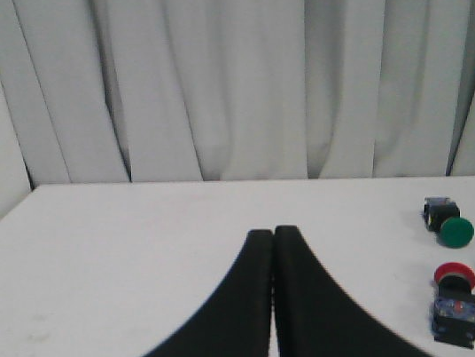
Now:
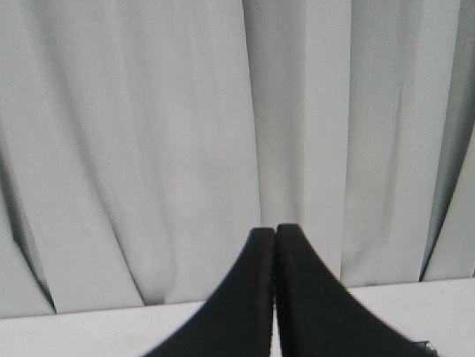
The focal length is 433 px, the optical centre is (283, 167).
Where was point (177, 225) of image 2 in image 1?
[236, 100]
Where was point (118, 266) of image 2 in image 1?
[185, 138]
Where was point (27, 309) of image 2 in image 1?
[110, 174]
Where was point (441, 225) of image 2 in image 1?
[465, 117]
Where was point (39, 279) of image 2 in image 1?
[121, 146]
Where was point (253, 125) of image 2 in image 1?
[303, 6]
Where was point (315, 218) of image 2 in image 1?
[352, 98]
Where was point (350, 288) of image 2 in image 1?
[381, 178]
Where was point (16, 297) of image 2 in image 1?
[101, 163]
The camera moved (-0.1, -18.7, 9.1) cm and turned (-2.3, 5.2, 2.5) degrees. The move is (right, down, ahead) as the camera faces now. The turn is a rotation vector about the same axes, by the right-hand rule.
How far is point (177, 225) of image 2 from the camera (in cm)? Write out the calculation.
Match in image 1: (236, 100)
Lens distortion: small
Corrected for the turn = (236, 100) rotated by (2.3, -5.2, -2.5) degrees = (192, 84)
Parallax in y = 84 - 225 = -141 px
Pixels from centre = 84 - 167 = -83 px
Depth = (focal length × move down - pixels from centre × move ahead) / parallax = (433 × (-18.7) - (-83) × 9.1) / (-141) = (-8097.1 - (-755.3)) / (-141) = -7341.8 / (-141) = 52.1 cm
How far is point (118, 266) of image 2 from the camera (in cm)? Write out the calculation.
Match in image 1: (185, 138)
Lens distortion: small
Corrected for the turn = (185, 138) rotated by (2.3, -5.2, -2.5) degrees = (141, 125)
Parallax in y = 125 - 266 = -141 px
Pixels from centre = 125 - 167 = -42 px
Depth = (focal length × move down - pixels from centre × move ahead) / parallax = (433 × (-18.7) - (-42) × 9.1) / (-141) = (-8097.1 - (-382.2)) / (-141) = -7714.9 / (-141) = 54.7 cm
